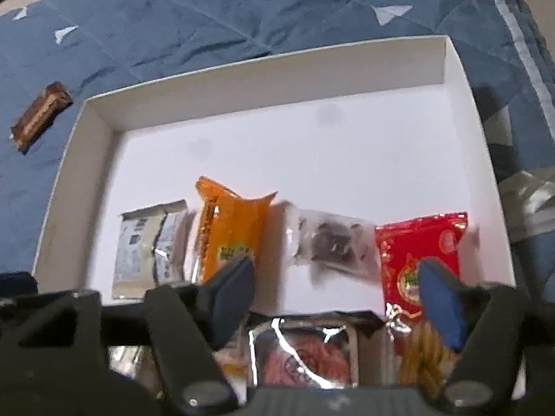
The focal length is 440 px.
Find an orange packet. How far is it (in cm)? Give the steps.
Pixel: (231, 223)
Edge pixels: (195, 229), (260, 244)
Span in the image = sqrt((260 - 195)^2 + (244 - 229)^2) = 67 px
Physical span: about 4.5 cm
Distance = focal length * physical span / span in the image = 440 * 4.5 / 67 = 29.6 cm
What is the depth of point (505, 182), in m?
0.292
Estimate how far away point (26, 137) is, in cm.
42.2
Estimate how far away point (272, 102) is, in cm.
37.0
